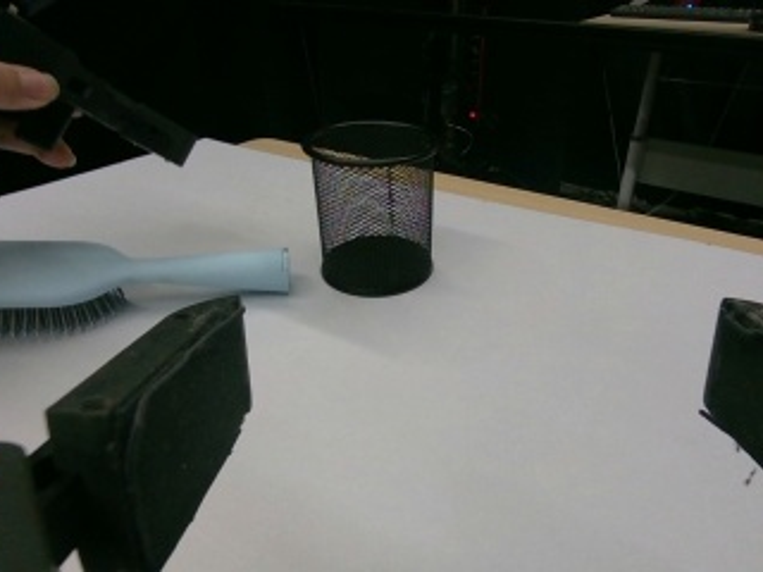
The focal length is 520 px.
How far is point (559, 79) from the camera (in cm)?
179.9
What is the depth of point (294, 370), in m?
0.292
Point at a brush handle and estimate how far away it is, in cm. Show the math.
Location: (237, 270)
Opposite edges: (129, 270), (289, 270)
Size in the image = 289 − 129 = 160 px
Real size ≈ 9.7 cm
Distance from the camera = focal length × real size / size in the image = 520 × 9.7 / 160 = 31.5 cm
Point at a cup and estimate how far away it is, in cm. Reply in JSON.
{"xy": [358, 222], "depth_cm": 32.9}
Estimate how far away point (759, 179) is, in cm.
151.1
